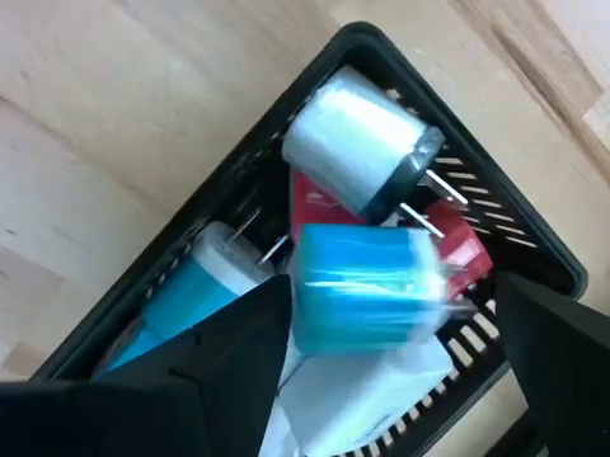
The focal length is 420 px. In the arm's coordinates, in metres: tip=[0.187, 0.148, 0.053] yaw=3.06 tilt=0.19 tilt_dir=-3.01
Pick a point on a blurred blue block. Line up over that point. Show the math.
Blurred blue block: at (364, 286)
Spot straight below the gripper: (404, 296)
Offset right in the image ≈ -0.011 m
Offset up in the image ≈ 0.005 m
Image right, in the arm's axes = (cos(yaw), sin(yaw)) = (cos(3.06), sin(3.06)) = (-0.997, 0.082)
Image up, in the arm's axes = (-sin(yaw), cos(yaw)) = (-0.082, -0.997)
Move = offset right × image right + offset up × image up = -0.011 × (-0.997, 0.082) + 0.005 × (-0.082, -0.997) = (0.011, -0.006) m
New position = tip + move = (0.187, 0.148) + (0.011, -0.006) = (0.198, 0.142) m
Distance to move = √(0.011² + (-0.006)²) = 0.013 m
Lined up to begin with (within 0.02 m)? 0.013 < 0.02, so yes
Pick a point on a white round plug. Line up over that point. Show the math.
White round plug: at (356, 140)
Spot straight below the gripper: (404, 296)
Offset right in the image ≈ -0.011 m
Offset up in the image ≈ 0.040 m
Image right, in the arm's axes = (cos(yaw), sin(yaw)) = (cos(3.06), sin(3.06)) = (-0.997, 0.082)
Image up, in the arm's axes = (-sin(yaw), cos(yaw)) = (-0.082, -0.997)
Move = offset right × image right + offset up × image up = -0.011 × (-0.997, 0.082) + 0.040 × (-0.082, -0.997) = (0.008, -0.041) m
New position = tip + move = (0.187, 0.148) + (0.008, -0.041) = (0.195, 0.107) m
Distance to move = √(0.008² + (-0.041)²) = 0.042 m
Lined up to begin with (within 0.02 m)? 0.042 ≥ 0.02, so no
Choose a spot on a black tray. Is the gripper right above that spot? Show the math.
Black tray: at (538, 260)
Spot straight below the gripper: (404, 296)
Offset right in the image ≈ 0.053 m
Offset up in the image ≈ -0.004 m
Image right, in the arm's axes = (cos(yaw), sin(yaw)) = (cos(3.06), sin(3.06)) = (-0.997, 0.082)
Image up, in the arm's axes = (-sin(yaw), cos(yaw)) = (-0.082, -0.997)
Move = offset right × image right + offset up × image up = 0.053 × (-0.997, 0.082) + (-0.004) × (-0.082, -0.997) = (-0.053, 0.008) m
New position = tip + move = (0.187, 0.148) + (-0.053, 0.008) = (0.134, 0.156) m
Distance to move = √((-0.053)² + 0.008²) = 0.054 m
Lined up (within 0.02 m)? 0.054 ≥ 0.02, so no
